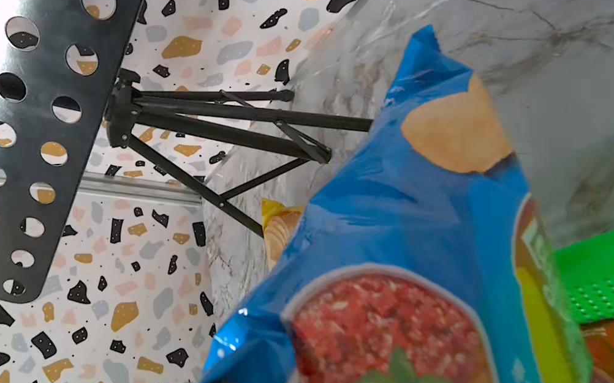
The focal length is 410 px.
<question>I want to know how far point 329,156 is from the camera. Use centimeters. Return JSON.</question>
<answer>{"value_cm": 57.1}</answer>
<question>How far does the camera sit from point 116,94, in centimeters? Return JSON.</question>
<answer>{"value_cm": 36.9}</answer>
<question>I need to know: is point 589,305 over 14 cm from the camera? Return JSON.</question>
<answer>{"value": true}</answer>
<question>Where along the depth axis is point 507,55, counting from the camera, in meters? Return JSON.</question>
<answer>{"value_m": 0.423}</answer>
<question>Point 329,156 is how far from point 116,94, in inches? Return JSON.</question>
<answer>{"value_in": 11.6}</answer>
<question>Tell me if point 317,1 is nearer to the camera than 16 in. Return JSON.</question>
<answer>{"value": false}</answer>
